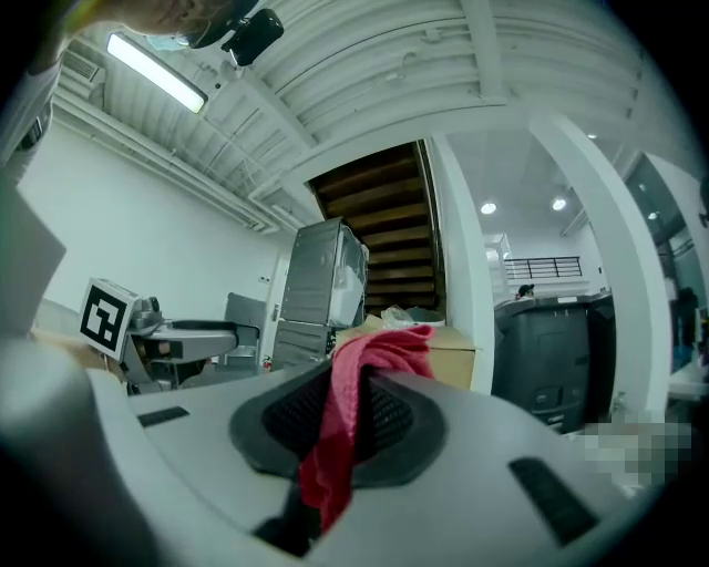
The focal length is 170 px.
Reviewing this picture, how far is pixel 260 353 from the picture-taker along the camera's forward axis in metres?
2.364

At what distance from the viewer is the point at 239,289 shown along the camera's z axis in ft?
7.487

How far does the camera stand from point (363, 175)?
159.2 cm

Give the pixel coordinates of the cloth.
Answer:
(346, 409)

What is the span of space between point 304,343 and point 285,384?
1.127 m

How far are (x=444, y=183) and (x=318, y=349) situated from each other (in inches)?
58.70

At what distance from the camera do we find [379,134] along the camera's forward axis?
110.9 cm

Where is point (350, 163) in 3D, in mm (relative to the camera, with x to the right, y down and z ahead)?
(53, -1371, 1700)

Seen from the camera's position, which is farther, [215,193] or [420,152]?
[215,193]

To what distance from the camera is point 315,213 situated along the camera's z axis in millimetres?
2196

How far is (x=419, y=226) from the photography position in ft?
6.008

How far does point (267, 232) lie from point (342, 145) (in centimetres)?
188.6

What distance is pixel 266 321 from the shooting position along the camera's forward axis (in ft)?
8.449

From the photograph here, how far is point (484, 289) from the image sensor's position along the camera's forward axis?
0.626 meters

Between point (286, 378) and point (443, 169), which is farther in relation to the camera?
point (443, 169)

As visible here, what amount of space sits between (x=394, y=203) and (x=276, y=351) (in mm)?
1896

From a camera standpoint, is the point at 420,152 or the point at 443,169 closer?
the point at 443,169

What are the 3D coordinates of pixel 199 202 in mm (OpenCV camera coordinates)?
(-2010, -1095, 1730)
